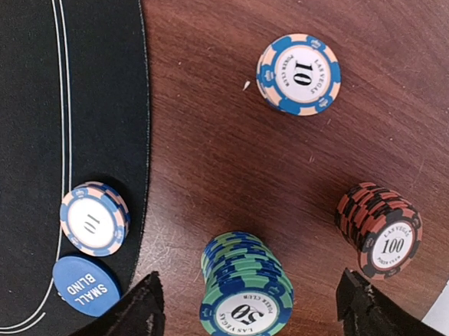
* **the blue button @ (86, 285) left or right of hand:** left
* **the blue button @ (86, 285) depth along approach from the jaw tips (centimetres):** 1.7
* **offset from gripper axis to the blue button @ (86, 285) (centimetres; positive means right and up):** (-10.3, -4.0)
